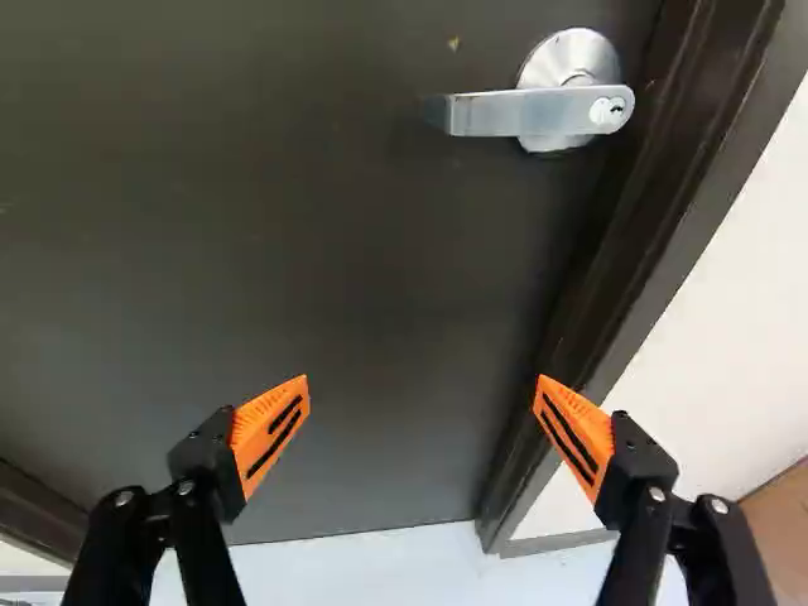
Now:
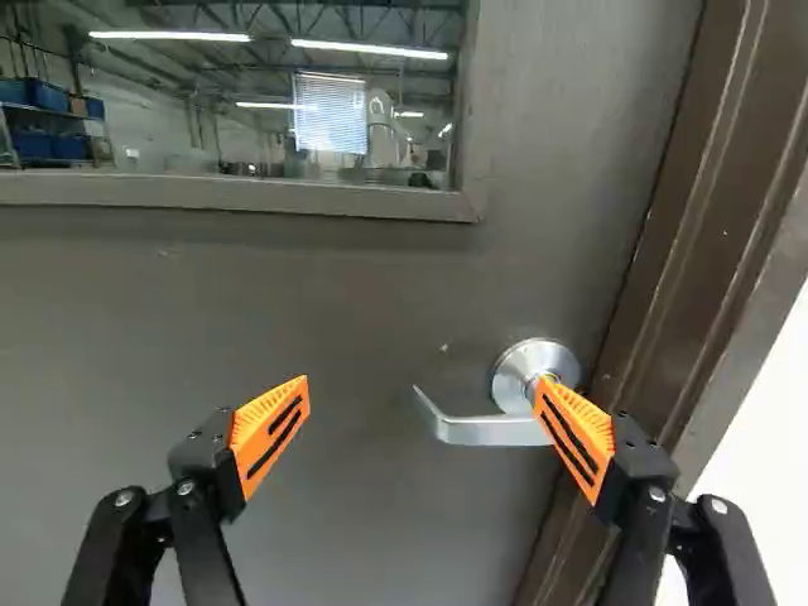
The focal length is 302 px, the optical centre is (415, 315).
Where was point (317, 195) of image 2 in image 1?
out of view
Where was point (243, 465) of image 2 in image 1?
on the gripper
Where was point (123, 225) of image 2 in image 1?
out of view
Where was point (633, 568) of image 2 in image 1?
on the gripper
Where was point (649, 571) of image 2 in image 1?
on the gripper
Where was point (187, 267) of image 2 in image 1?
out of view
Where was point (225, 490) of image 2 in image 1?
on the gripper
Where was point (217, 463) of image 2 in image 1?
on the gripper
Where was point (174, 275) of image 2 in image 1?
out of view
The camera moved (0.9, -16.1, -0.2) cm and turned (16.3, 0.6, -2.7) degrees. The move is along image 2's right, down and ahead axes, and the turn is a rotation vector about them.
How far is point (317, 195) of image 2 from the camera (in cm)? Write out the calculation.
In image 1: out of view, so can't triangulate
Depth ≈ 20.7 cm
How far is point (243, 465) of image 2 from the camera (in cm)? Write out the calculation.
In image 1: it moves with the camera, so can't triangulate
Depth ≈ 12.2 cm
